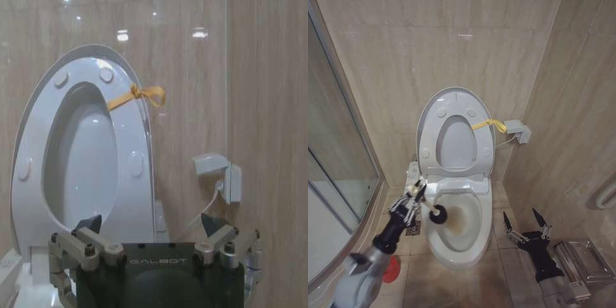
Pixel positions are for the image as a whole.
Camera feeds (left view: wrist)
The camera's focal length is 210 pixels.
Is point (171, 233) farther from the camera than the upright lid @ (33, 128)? Yes
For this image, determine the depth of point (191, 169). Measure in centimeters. I'd estimate 81.3 centimeters.
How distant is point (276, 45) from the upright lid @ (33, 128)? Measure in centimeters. That's roughly 59.9 centimeters.
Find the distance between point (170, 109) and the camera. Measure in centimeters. It's about 81.2 centimeters away.
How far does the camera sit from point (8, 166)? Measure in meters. Around 0.853 meters.
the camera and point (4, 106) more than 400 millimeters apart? Yes
